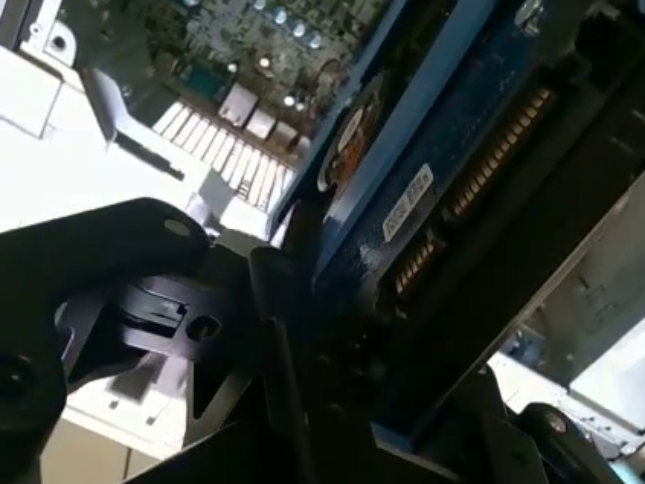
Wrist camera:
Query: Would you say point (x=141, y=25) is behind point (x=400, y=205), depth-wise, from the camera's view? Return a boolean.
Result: True
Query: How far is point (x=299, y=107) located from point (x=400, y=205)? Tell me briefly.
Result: Just about 31.5 cm.
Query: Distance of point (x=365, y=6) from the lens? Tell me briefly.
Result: 39.2 cm.
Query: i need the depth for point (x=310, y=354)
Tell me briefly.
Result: Depth: 9.0 cm.
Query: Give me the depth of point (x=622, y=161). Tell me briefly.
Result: It's roughly 8.7 cm from the lens.
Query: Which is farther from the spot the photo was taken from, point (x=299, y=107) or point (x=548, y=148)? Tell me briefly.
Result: Point (x=299, y=107) is the more distant one.
